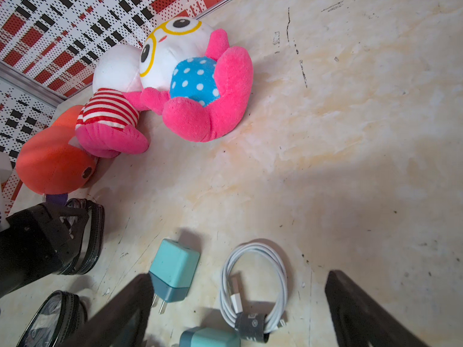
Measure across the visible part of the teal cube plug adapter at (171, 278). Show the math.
Real size ≈ 4.5 cm
Endpoints: (149, 270), (190, 286)
Apparent size = √((190 - 149)² + (286 - 270)²) = 44 px
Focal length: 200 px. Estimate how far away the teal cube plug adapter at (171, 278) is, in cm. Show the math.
Distance = focal length · real size / apparent size = 200 · 4.5 / 44 = 20.5 cm
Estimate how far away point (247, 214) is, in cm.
21.1
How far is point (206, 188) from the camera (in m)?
0.249
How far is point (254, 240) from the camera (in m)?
0.199
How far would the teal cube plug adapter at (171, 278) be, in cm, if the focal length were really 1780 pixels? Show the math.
Distance = focal length · real size / apparent size = 1780 · 4.5 / 44 = 182.0 cm
